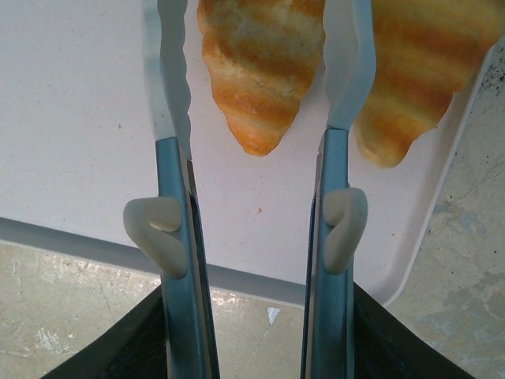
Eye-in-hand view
<question>Per the end effector's camera, does it need to go up or down to point at the bread located at (262, 45)? Return JSON.</question>
<answer>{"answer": "up"}</answer>
<question>Should you shift left or right to be lined up with the tray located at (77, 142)? Return JSON.</question>
<answer>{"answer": "left"}</answer>
<question>How far must the jaws travel forward to reach the level of the bread located at (262, 45) in cm? Return JSON.</question>
<answer>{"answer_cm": 8.8}</answer>
<question>Which way is the bread located at (262, 45) from the fingertips, left or right, and how far in cm? Return JSON. Count right as positive.</question>
<answer>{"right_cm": 0.2}</answer>
